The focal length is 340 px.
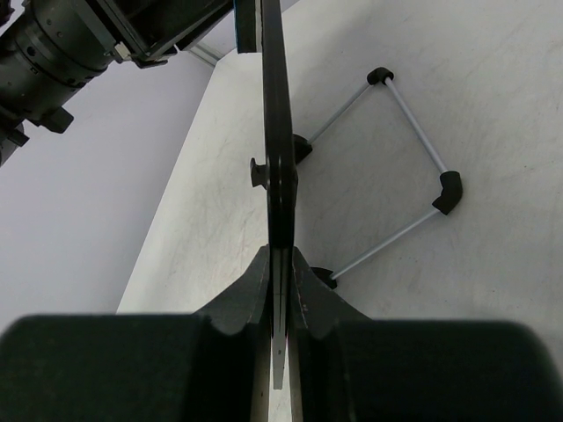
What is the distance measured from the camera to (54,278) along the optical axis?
0.712 meters

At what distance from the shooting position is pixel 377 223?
0.242m

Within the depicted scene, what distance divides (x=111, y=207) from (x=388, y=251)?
0.695 m

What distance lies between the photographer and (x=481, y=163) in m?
0.195

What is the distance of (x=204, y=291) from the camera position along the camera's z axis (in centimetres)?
43.0

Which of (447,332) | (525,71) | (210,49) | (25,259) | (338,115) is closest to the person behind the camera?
(447,332)

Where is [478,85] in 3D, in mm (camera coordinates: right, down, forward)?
(124, -82, 215)

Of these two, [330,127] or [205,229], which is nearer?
[330,127]

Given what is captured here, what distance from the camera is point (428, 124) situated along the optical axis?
0.775 feet

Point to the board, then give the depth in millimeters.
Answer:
(277, 141), 74 millimeters

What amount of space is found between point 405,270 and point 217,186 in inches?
14.25

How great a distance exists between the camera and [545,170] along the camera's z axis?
16.8 cm

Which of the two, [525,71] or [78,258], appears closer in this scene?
[525,71]

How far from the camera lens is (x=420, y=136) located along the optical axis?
235mm

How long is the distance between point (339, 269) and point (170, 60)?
730 mm

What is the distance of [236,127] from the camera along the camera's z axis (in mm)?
546

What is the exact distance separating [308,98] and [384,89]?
12.0 cm

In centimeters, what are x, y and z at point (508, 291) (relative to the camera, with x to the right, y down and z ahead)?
(10.8, 3.6, 16.2)
